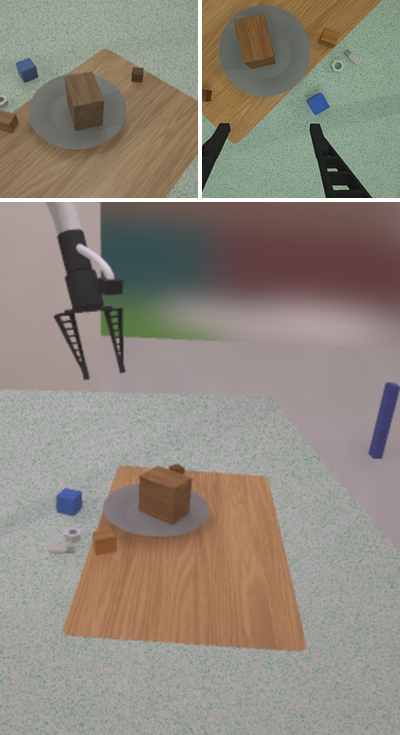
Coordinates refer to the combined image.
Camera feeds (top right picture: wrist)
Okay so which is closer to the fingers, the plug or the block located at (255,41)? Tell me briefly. Looks like the block.
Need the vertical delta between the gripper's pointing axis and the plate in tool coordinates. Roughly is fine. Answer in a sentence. I'd say 2 centimetres up.
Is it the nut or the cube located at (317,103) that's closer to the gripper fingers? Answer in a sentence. The cube is nearest.
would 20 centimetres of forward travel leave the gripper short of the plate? yes
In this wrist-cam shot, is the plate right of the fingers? yes
